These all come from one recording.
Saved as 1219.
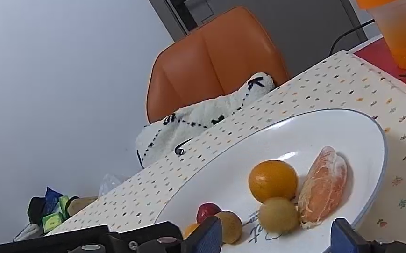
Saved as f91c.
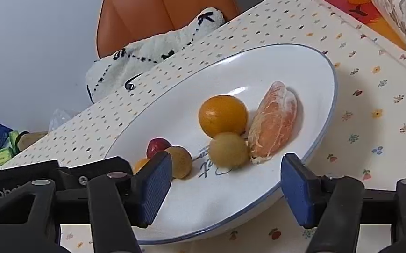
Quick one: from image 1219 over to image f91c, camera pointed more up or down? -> Down
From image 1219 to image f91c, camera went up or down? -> Down
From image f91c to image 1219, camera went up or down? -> Up
